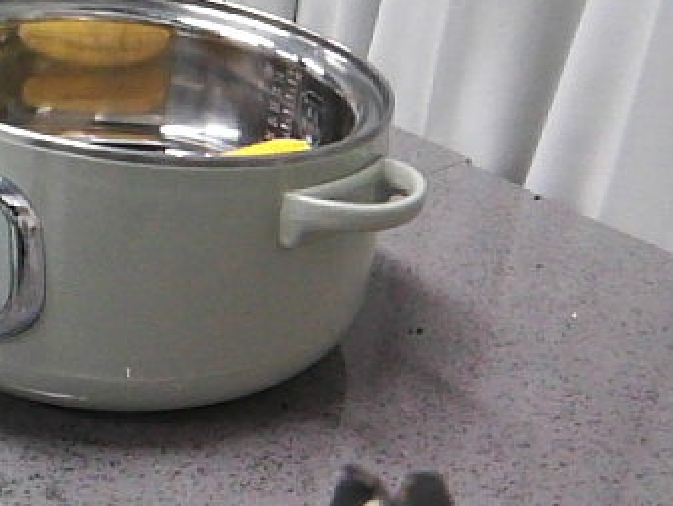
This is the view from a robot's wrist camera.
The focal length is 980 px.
Q: The spot at pixel (653, 230) farther than the spot at pixel (180, 253) by?
A: 33.1 cm.
Q: Please report the distance between the lens and the spot at pixel (430, 47).
A: 80.5 cm.
Q: Please report how much more distance separates the camera from the spot at pixel (321, 27) than from the spot at pixel (232, 238).
A: 50.1 cm.
Q: Tell me the distance from the viewpoint to the spot at pixel (416, 13).
A: 80.7 cm.
Q: what depth is the spot at pixel (573, 384) at
A: 53.3 cm.
Q: What's the spatial distance between the spot at pixel (416, 13) and the spot at pixel (653, 230)?
A: 26.1 cm.
Q: If you measured straight from the spot at pixel (321, 27) to the spot at pixel (573, 384) with a ruler, what would you get?
A: 47.7 cm.
Q: Checking: how far is the spot at pixel (232, 238) from the spot at pixel (180, 253)?
A: 2.1 cm.
